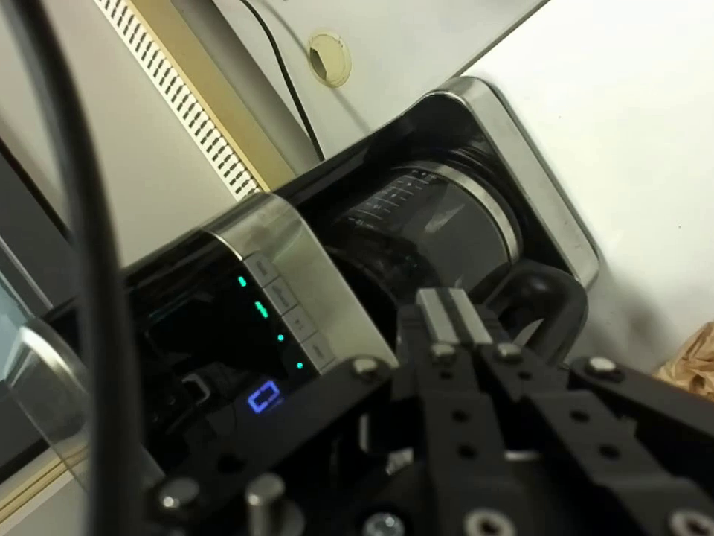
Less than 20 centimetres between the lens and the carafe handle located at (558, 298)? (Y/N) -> N
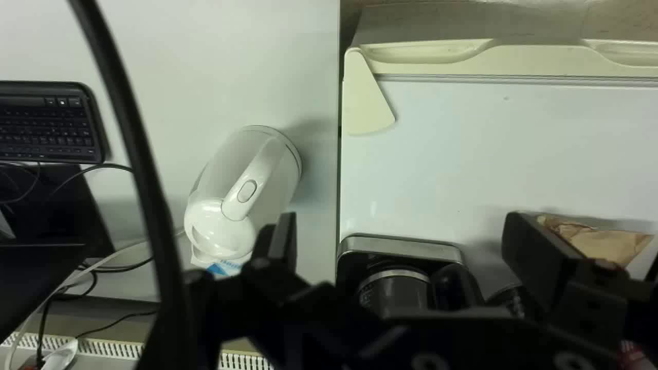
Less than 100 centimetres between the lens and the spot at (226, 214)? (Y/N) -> Y
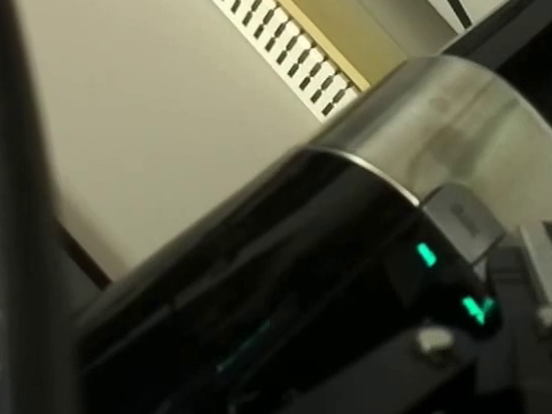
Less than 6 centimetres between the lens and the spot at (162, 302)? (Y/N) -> N
